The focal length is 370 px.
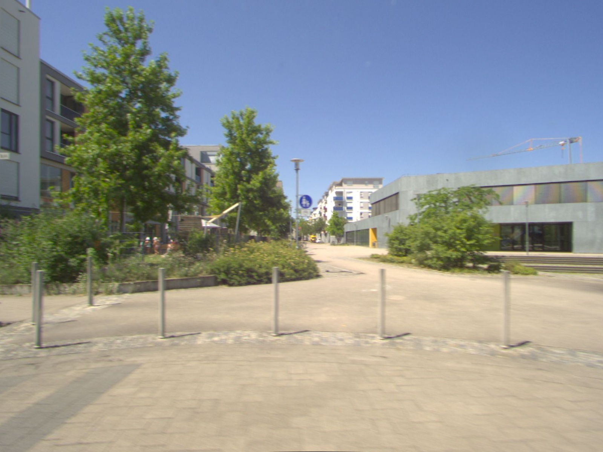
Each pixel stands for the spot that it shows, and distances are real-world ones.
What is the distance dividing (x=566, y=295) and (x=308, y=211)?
31.5 ft

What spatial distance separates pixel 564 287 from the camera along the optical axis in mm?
10165

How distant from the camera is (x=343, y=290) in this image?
30.3ft

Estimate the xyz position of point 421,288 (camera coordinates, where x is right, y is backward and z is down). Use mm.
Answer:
(3261, -9857, 1629)

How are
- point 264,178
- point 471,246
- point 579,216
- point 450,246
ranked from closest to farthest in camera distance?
point 471,246 < point 450,246 < point 264,178 < point 579,216

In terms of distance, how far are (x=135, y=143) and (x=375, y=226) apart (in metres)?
49.8

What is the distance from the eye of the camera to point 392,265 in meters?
19.3

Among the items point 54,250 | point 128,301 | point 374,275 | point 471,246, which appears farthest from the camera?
point 471,246

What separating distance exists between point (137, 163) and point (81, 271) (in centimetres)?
412

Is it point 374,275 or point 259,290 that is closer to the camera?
point 259,290

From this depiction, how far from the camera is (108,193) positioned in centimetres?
1075

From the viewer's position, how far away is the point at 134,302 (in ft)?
24.9

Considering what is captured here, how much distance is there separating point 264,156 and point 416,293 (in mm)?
15318

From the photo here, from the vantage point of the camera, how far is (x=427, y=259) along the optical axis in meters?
17.7

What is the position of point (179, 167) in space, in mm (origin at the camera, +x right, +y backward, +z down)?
(-4095, -12721, -1901)

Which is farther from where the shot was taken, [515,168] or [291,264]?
[515,168]

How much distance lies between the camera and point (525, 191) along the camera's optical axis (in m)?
36.7

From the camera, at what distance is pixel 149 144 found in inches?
516

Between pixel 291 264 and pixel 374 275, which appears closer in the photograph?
pixel 291 264

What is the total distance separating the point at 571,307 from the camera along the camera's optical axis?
23.8ft

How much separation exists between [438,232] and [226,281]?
10.9 metres

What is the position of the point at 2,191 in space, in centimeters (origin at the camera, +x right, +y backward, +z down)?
(-1738, -2219, -190)

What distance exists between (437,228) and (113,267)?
43.4ft
